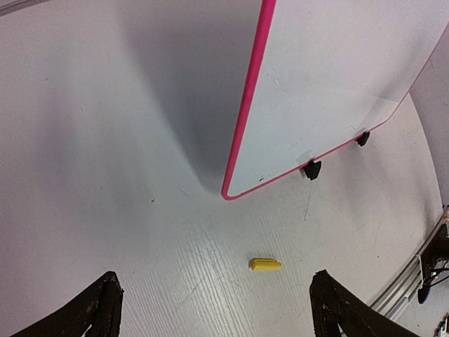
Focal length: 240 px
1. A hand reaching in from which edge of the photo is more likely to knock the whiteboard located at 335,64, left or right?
Right
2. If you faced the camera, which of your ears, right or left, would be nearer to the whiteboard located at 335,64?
Left
